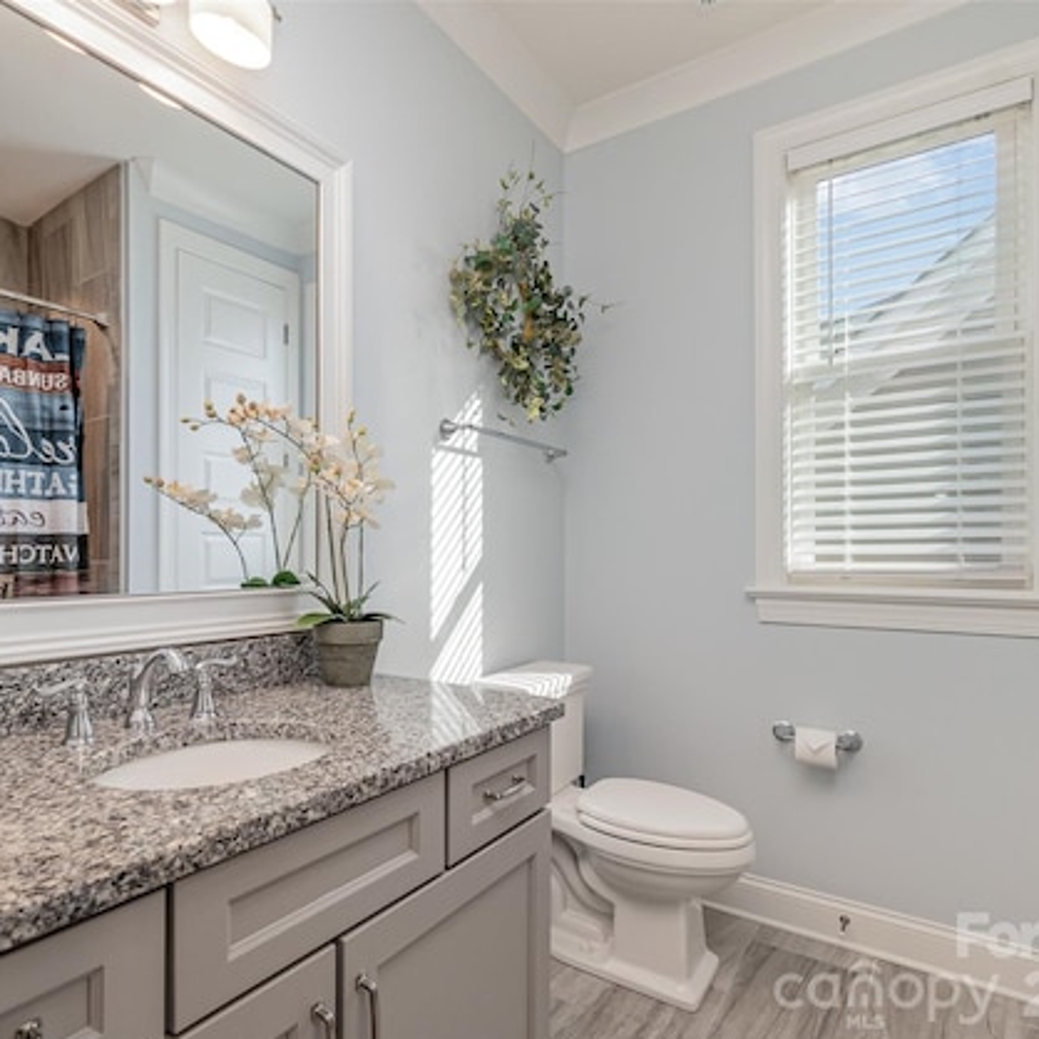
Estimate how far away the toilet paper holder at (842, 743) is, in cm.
204.6
